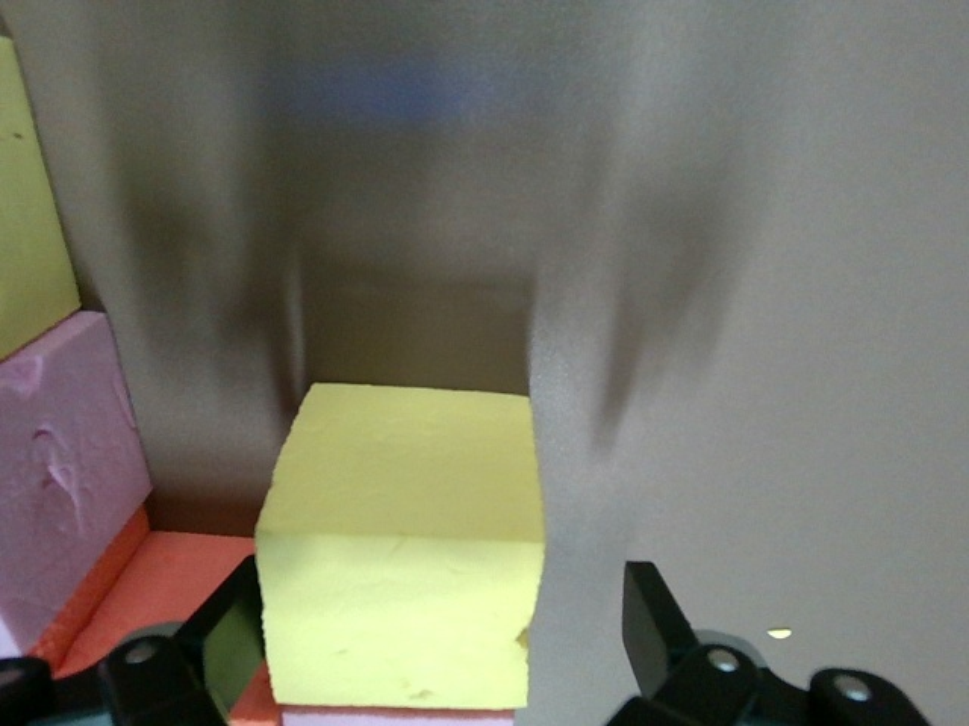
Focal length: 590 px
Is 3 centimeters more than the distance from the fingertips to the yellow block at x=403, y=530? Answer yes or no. No
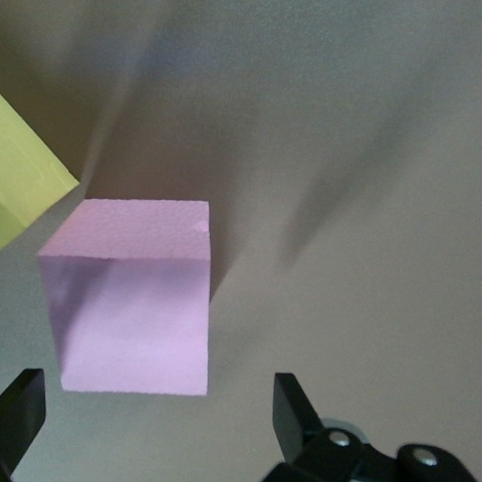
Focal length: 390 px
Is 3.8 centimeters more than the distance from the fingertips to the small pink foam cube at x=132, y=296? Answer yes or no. No
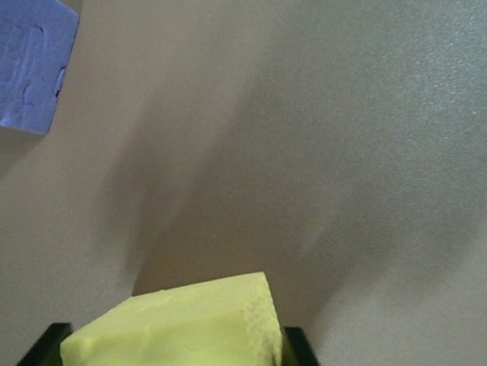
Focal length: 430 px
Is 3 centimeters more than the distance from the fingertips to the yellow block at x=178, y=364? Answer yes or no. No
